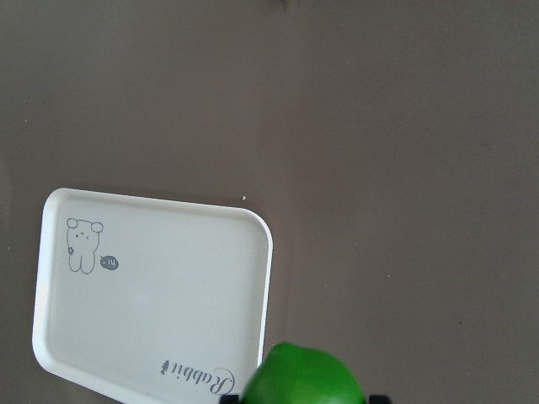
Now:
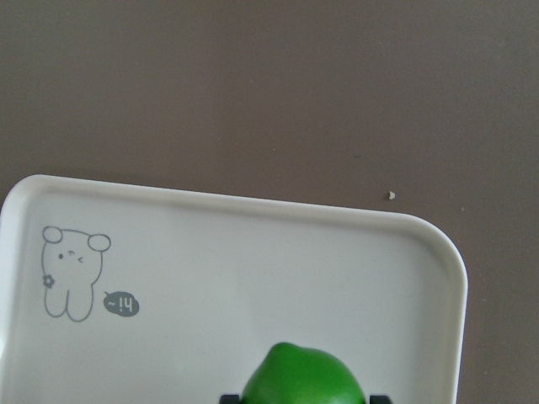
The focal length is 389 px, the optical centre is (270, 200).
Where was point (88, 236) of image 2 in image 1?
[91, 223]
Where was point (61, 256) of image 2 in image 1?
[77, 235]
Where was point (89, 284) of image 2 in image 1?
[92, 252]
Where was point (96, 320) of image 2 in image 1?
[96, 272]
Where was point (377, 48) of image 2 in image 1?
[237, 113]
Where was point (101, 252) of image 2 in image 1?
[98, 233]
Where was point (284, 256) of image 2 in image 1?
[190, 233]
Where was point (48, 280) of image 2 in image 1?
[70, 250]
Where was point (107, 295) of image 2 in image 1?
[101, 257]
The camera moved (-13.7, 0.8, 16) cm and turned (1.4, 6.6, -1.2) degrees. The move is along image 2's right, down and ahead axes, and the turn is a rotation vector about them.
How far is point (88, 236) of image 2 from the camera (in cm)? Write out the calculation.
Match in image 1: (91, 223)
Lens distortion: small
Corrected for the turn = (91, 223) rotated by (-1.4, -6.6, 1.2) degrees = (32, 230)
Shift in x = 32 - 88 = -56 px
Pixels from centre = 32 - 270 = -238 px
Depth = (focal length * move right - pixels from centre * move ahead) / shift = (389 * (-13.7) - (-238) * 16) / (-56) = (-5329.3 - (-3808)) / (-56) = -1521.3 / (-56) = 27.2 cm
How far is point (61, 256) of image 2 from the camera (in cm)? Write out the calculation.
Match in image 1: (77, 235)
Lens distortion: small
Corrected for the turn = (77, 235) rotated by (-1.4, -6.6, 1.2) degrees = (16, 243)
Shift in x = 16 - 61 = -45 px
Pixels from centre = 16 - 270 = -254 px
Depth = (focal length * move right - pixels from centre * move ahead) / shift = (389 * (-13.7) - (-254) * 16) / (-45) = (-5329.3 - (-4064)) / (-45) = -1265.3 / (-45) = 28.1 cm
